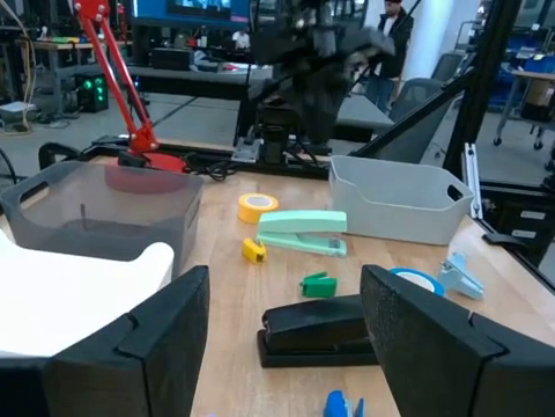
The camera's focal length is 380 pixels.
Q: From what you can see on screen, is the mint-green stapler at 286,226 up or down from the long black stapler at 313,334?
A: up
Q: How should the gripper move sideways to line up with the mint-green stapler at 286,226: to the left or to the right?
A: right
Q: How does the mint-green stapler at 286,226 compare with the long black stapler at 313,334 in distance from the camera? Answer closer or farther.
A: farther
